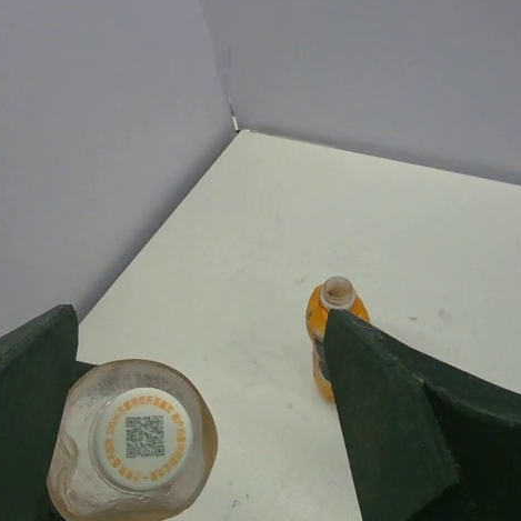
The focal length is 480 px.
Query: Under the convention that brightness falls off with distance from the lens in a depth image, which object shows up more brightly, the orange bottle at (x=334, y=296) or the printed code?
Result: the printed code
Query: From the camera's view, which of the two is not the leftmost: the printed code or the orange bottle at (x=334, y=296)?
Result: the orange bottle
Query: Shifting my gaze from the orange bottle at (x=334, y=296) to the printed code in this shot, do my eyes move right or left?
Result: left
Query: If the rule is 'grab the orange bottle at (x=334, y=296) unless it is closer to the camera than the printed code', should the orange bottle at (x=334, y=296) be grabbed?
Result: yes
